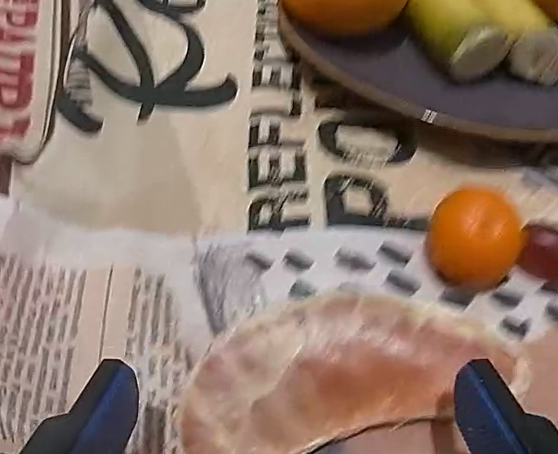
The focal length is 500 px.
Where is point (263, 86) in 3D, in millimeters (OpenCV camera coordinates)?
(-7, -64, 225)

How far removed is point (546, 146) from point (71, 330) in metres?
0.21

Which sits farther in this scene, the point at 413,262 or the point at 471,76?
the point at 471,76

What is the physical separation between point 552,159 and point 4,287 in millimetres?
229

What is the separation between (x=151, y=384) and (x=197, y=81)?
0.15 meters

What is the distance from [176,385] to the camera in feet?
0.48

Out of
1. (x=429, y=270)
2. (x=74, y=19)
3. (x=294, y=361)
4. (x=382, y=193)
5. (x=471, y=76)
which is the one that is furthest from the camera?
(x=74, y=19)

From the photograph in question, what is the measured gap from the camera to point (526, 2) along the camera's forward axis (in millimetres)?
224

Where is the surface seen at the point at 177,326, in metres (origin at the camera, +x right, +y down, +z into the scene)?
(-0.034, 0.033, 0.162)

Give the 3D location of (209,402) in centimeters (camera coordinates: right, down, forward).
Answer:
(-1.9, 4.8, 13.1)

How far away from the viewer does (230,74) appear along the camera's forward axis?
23.3 centimetres

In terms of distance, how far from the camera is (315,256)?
0.578 ft

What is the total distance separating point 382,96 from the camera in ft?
0.64

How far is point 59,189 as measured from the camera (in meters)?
0.19

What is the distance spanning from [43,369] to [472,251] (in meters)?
0.14

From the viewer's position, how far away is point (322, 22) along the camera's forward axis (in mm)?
224

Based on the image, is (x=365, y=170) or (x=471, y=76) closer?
(x=365, y=170)

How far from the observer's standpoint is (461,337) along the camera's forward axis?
141 mm

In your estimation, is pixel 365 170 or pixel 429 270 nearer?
pixel 429 270

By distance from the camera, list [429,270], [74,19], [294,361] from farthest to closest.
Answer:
[74,19]
[429,270]
[294,361]

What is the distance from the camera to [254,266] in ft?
0.58

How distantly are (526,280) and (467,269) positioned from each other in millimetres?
30

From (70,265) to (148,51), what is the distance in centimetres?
13.3
